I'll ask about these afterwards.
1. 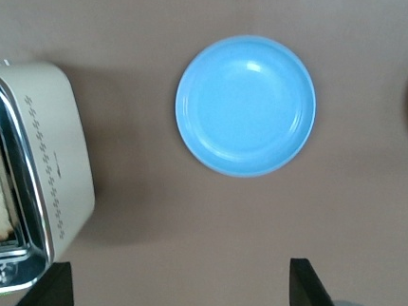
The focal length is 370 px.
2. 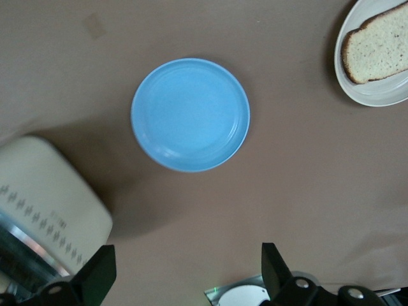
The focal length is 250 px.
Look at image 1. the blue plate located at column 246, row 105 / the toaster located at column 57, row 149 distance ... 0.263 m
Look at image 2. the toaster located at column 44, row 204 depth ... 0.360 m
